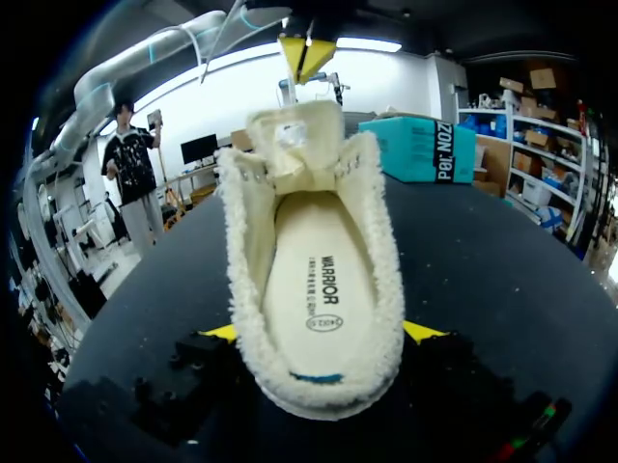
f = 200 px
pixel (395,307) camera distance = 71 millimeters
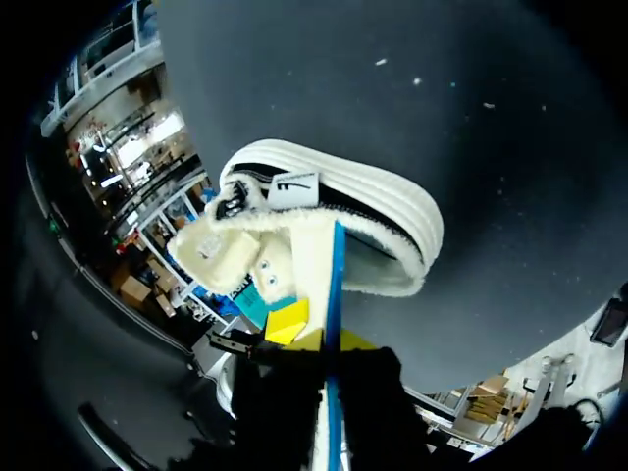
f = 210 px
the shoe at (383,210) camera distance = 114 millimeters
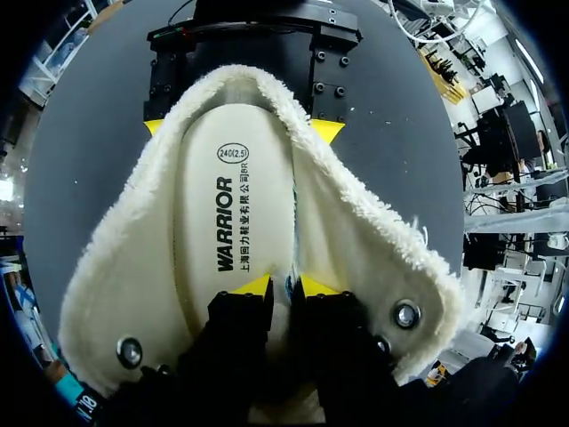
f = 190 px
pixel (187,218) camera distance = 89 millimeters
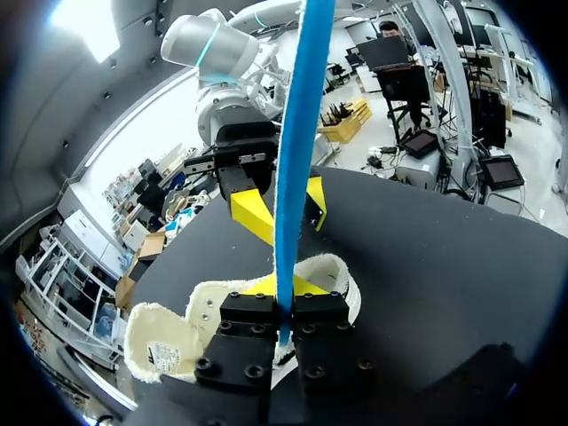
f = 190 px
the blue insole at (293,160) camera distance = 47 millimeters
